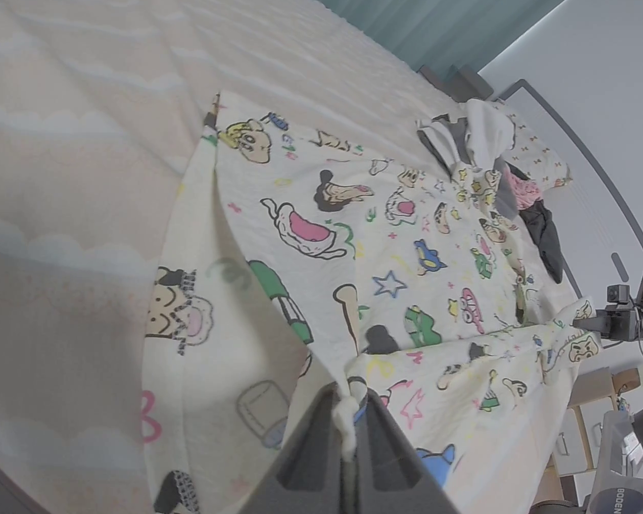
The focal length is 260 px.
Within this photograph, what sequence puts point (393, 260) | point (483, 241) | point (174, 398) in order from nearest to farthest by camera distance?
point (174, 398), point (393, 260), point (483, 241)

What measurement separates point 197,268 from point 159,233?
0.088ft

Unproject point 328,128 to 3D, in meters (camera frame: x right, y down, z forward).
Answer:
(0.006, -0.141, 0.273)

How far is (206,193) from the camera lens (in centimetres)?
13.9

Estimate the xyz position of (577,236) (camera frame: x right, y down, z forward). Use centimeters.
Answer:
(128.5, -10.0, 97.6)

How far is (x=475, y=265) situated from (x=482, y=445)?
0.681ft

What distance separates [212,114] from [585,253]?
5.211ft

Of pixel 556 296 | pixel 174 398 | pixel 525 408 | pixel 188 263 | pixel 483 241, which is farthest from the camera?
pixel 556 296

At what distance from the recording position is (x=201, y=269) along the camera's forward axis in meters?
0.123

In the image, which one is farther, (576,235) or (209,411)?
(576,235)

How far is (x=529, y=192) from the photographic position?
719 millimetres

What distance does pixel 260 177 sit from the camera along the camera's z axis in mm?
160

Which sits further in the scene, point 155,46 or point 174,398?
point 155,46

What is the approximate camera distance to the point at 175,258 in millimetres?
119

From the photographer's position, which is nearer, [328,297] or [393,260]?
[328,297]

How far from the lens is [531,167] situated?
3.369 feet

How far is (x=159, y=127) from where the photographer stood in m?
0.149

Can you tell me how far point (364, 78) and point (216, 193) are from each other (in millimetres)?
487

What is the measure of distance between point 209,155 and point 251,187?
3.5 cm

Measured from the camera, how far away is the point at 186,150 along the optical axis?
153mm

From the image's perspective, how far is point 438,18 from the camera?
3.465 ft

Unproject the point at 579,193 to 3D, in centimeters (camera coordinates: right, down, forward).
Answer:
(131.7, -32.2, 96.3)

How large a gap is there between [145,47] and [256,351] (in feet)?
0.883
